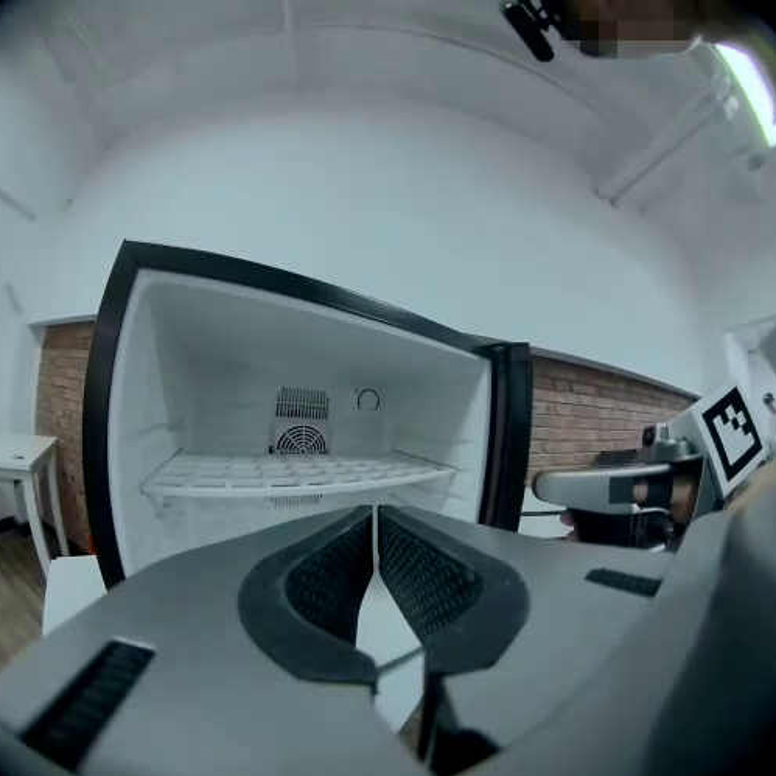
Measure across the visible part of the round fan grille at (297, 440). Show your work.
Actual size ≈ 7.0 cm
Opposite edges: (280, 440), (324, 440)
Size in pixels = 324 - 280 = 44 px
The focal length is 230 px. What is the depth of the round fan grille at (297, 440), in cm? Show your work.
Distance = focal length · actual size / size in pixels = 230 · 7.0 / 44 = 36.6 cm
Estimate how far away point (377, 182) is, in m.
0.80
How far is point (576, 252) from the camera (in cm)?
88.9
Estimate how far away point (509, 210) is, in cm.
85.8
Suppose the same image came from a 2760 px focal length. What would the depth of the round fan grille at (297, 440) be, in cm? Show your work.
Distance = focal length · actual size / size in pixels = 2760 · 7.0 / 44 = 439.1 cm
